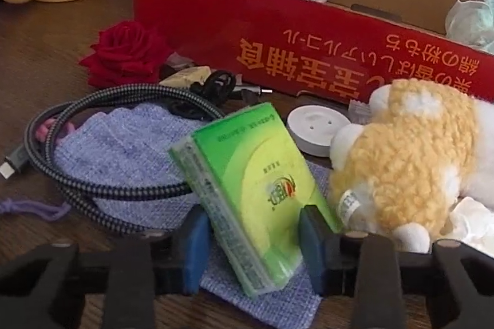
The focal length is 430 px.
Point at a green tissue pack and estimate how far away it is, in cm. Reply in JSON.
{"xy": [245, 168], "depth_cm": 14.4}
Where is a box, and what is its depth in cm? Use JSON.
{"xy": [379, 29], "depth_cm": 24.1}
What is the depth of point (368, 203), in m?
0.158
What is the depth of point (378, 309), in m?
0.065
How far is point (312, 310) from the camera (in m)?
0.154
